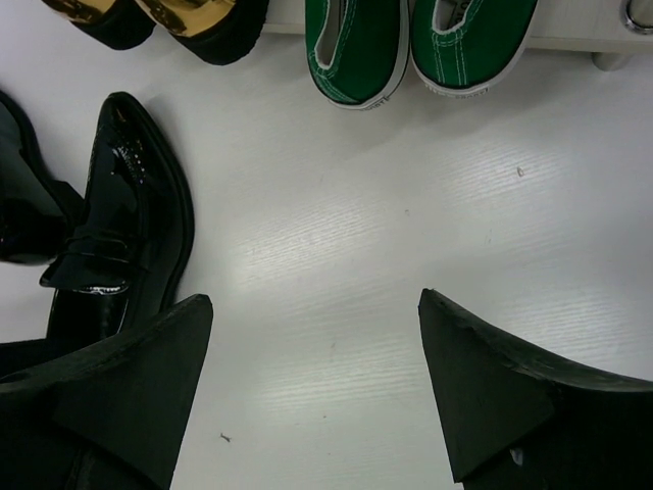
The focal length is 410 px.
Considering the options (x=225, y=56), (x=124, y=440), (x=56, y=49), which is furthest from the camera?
(x=56, y=49)

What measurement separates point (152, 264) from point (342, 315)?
182 millimetres

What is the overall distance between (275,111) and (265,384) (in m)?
0.26

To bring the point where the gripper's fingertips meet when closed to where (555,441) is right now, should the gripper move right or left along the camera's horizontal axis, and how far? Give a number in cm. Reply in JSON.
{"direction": "right", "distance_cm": 4.0}

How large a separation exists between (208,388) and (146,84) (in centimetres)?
32.2

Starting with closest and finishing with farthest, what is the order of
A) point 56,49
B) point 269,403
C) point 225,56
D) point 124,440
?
point 124,440 → point 225,56 → point 269,403 → point 56,49

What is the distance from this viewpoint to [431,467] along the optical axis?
0.34 m

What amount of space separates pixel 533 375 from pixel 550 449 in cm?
1.2

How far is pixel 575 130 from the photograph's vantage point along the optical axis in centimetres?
29.8

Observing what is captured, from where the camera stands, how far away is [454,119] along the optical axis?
32.5 cm

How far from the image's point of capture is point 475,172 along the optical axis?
321 mm

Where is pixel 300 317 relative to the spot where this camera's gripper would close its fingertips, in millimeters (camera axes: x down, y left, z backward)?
(46, 21, -226)

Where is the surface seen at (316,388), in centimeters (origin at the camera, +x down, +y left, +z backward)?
(13.0, 1.1, -37.3)

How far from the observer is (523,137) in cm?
30.9

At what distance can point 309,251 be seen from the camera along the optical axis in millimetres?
369

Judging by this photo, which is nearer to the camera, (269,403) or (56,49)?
(269,403)

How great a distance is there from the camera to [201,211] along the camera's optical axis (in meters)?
0.41

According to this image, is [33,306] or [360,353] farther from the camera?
[33,306]

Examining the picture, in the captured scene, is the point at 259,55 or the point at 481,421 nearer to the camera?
the point at 481,421

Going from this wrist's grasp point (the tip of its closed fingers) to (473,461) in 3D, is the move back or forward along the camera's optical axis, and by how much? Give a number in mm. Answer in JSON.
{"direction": "back", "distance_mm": 54}

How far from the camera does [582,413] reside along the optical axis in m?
0.05

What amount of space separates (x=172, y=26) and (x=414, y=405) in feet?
1.12

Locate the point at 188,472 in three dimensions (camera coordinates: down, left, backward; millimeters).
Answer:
(239, 150, -426)

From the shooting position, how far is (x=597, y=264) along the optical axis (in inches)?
11.68

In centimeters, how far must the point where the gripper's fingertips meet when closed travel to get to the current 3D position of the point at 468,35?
15.0

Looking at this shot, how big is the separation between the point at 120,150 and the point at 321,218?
199 millimetres

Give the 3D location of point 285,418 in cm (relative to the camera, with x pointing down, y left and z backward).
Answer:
(16.3, 4.1, -38.6)
